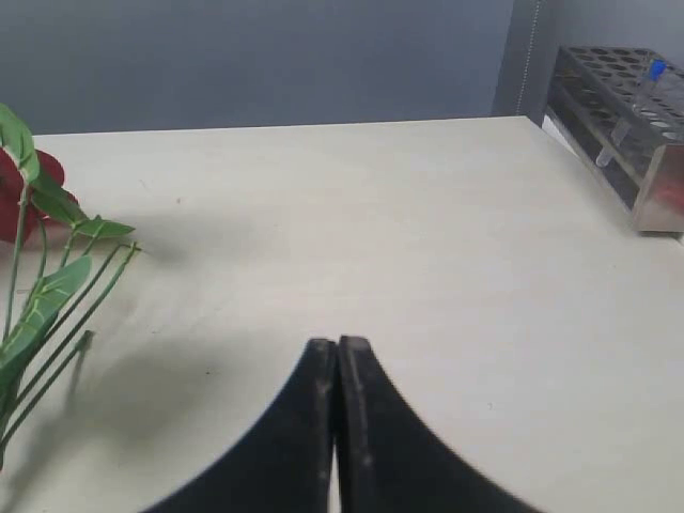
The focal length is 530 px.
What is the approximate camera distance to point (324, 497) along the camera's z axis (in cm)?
6.2

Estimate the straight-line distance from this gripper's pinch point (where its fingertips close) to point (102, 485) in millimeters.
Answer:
227

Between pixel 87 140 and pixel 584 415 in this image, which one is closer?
pixel 584 415

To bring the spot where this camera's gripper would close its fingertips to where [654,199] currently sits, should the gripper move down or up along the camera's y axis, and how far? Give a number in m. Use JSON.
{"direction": "up", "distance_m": 0.061}

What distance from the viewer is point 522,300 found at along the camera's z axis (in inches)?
15.71

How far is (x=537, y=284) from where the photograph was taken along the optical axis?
41.4 cm

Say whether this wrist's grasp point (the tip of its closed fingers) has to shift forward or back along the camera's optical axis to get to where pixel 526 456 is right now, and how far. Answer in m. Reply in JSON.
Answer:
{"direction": "forward", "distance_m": 0.173}

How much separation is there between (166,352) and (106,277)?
103mm

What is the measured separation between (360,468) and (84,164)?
0.602 meters

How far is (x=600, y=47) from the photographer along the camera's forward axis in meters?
0.636

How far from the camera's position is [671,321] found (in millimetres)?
380

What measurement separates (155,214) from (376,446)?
467mm

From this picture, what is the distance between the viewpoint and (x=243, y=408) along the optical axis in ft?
1.050

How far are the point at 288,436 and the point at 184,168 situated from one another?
541 mm

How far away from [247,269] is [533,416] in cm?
23.7

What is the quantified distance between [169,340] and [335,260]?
0.146 meters

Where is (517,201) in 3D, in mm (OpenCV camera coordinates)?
(174, -32, 520)

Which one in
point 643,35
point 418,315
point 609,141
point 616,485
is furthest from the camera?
point 643,35

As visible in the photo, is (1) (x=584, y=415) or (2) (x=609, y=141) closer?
(1) (x=584, y=415)

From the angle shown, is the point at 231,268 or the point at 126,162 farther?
the point at 126,162

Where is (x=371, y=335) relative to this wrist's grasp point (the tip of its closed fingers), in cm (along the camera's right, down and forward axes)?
(2.2, 3.9, 24.9)

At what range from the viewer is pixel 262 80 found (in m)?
0.876

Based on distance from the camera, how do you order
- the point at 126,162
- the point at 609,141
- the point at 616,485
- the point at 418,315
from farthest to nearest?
1. the point at 126,162
2. the point at 609,141
3. the point at 418,315
4. the point at 616,485

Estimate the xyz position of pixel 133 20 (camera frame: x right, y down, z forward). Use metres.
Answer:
(-0.309, -0.318, 0.793)

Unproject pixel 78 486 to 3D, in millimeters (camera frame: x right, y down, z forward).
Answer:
(-138, 133, 280)

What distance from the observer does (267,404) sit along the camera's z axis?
32.2 cm

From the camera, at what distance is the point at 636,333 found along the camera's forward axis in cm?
37.0
